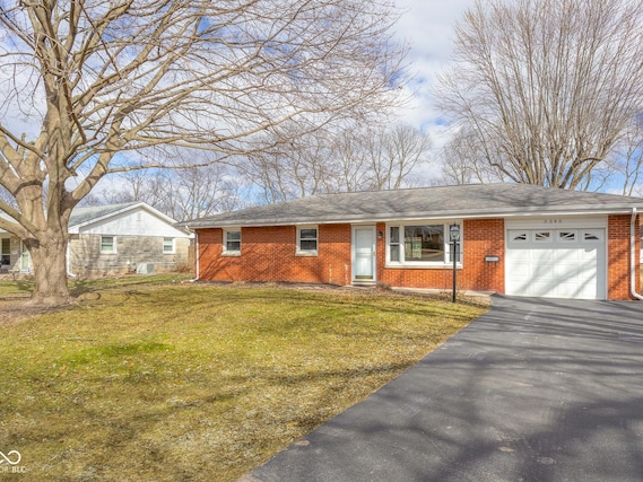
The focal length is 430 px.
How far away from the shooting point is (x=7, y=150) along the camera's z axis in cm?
975

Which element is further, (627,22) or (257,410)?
(627,22)

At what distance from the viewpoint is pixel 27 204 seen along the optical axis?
975cm

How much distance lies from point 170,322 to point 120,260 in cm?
1794

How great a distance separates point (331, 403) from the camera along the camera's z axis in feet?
13.9

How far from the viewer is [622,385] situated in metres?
4.62

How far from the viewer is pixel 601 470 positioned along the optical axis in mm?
2880

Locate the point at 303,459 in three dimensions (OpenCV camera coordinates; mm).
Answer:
(-125, 1532, 3035)

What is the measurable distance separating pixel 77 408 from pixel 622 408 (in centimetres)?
516

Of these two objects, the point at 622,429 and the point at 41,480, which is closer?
the point at 41,480

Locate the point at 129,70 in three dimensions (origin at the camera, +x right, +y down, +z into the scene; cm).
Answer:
(-326, -289, 747)

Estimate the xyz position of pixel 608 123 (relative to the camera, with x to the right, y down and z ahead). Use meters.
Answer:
(14.52, -5.94, 21.47)

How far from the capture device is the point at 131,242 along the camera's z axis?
24.9 metres

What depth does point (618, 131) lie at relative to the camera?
2152cm

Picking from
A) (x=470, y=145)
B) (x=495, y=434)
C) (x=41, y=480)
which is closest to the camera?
(x=41, y=480)

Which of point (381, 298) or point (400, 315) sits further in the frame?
point (381, 298)

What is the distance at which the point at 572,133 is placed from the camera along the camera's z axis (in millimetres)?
21991

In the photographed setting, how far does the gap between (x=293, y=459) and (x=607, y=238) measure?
11.6 m

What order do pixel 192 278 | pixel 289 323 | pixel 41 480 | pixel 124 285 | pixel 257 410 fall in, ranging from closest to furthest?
1. pixel 41 480
2. pixel 257 410
3. pixel 289 323
4. pixel 124 285
5. pixel 192 278

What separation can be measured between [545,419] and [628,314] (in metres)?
7.12

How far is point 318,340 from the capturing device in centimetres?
699

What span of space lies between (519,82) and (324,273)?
15889 millimetres

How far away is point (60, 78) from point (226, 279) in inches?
456
